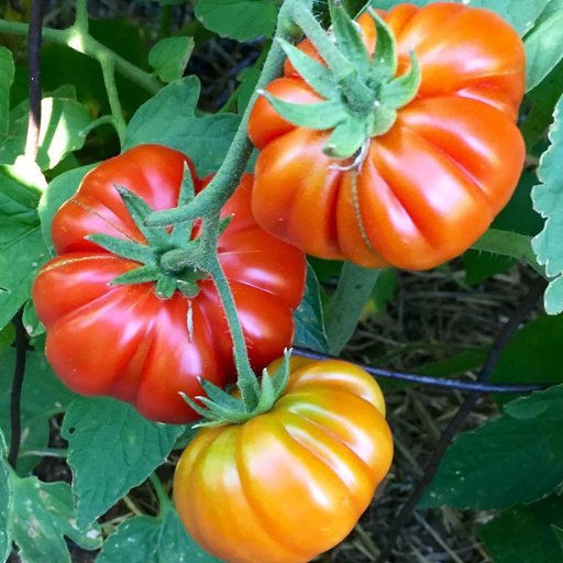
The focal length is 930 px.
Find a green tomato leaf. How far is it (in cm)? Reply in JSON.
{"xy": [111, 452], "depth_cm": 37.6}
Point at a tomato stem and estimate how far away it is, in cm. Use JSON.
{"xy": [236, 337], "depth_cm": 29.4}
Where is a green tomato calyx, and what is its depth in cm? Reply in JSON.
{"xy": [350, 85], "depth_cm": 24.7}
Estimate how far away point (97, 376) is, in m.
0.318
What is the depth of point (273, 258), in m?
0.325
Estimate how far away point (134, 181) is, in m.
0.326
